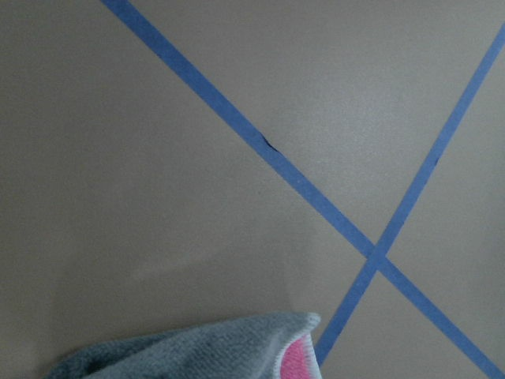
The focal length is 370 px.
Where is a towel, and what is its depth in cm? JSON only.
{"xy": [267, 347], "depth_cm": 18.4}
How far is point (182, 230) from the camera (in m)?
0.187
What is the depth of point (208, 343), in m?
0.179
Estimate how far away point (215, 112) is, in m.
0.198
